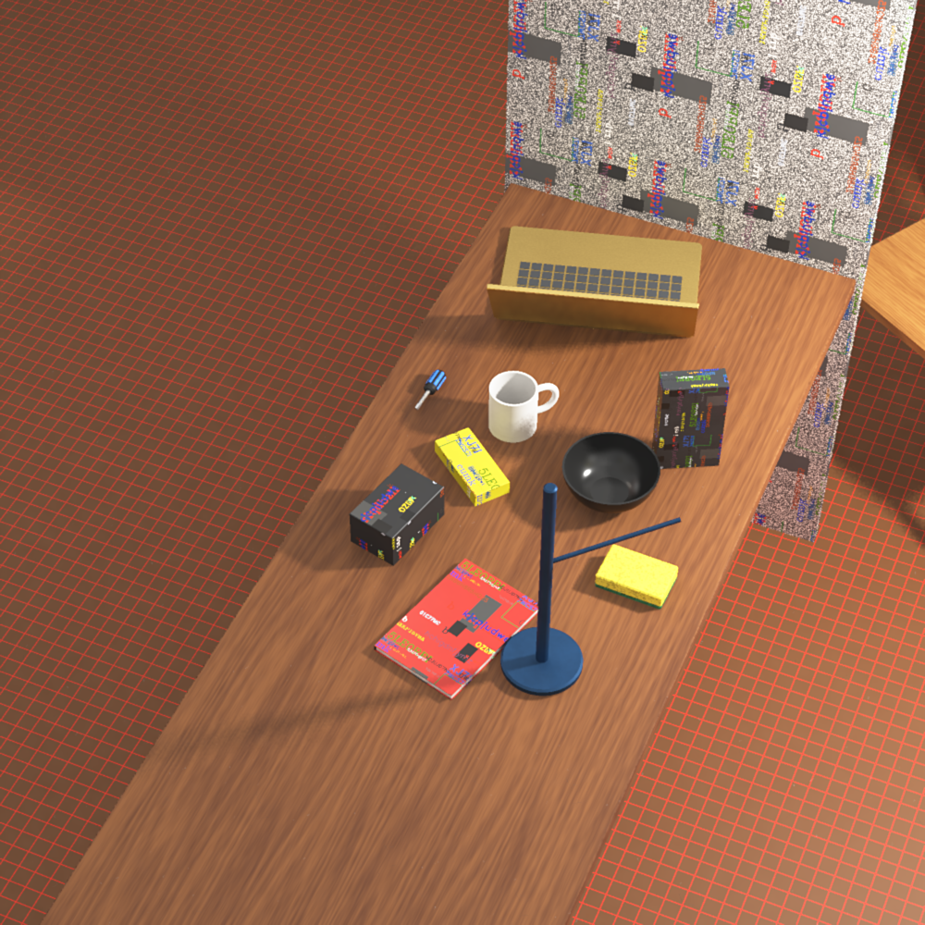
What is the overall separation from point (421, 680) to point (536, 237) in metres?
0.915

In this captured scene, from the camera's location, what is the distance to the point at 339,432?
4.240 metres

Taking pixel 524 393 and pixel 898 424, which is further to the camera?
pixel 898 424

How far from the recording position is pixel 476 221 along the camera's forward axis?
4.653 meters

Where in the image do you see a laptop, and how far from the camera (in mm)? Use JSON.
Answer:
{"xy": [598, 275], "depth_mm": 3564}

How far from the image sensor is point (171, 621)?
3.927 metres

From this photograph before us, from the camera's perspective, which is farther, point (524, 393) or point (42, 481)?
point (42, 481)

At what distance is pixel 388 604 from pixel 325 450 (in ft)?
3.685

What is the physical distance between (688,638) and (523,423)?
0.441 m

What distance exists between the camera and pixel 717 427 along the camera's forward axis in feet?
10.621

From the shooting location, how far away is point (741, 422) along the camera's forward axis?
11.029 ft

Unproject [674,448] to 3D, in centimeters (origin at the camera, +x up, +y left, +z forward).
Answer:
(2.1, -31.4, 326.3)

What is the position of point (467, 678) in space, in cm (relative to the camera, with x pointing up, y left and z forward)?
(-29.6, -0.7, 301.8)

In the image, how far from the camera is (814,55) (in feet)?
10.844

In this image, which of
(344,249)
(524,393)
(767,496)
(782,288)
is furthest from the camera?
(344,249)

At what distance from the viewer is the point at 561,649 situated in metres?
3.048

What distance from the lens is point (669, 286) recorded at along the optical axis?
3.547m

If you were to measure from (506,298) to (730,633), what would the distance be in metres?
0.882

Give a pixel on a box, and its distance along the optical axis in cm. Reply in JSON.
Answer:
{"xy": [472, 466], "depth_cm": 326.6}
